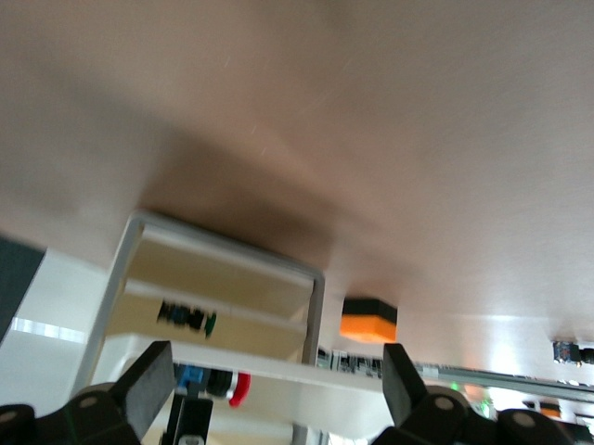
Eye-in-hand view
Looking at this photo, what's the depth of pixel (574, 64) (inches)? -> Looks like 6.8 inches.
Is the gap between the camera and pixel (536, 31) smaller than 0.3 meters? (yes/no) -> Yes
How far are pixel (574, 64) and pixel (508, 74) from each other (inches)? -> Straight line: 1.1 inches.
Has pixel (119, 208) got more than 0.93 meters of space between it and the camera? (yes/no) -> No
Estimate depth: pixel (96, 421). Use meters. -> Depth: 0.097 meters.
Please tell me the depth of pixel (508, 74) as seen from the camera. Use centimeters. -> 18.4 centimeters.
